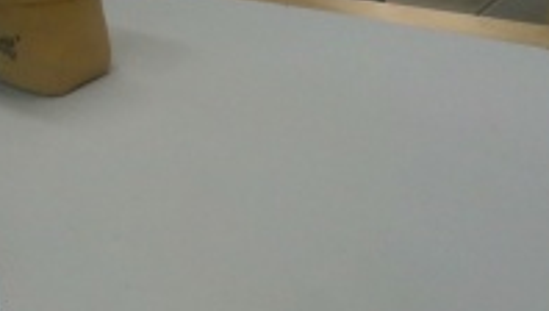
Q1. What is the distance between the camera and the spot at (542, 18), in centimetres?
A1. Around 243.4 cm.

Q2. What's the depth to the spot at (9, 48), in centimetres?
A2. Approximately 36.2 cm.

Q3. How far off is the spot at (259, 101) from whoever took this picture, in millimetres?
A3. The depth is 359 mm.

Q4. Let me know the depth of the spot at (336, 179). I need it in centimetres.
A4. Its depth is about 28.4 cm.

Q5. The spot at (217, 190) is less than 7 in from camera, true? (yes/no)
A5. No.

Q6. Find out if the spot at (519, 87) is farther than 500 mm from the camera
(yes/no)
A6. No.

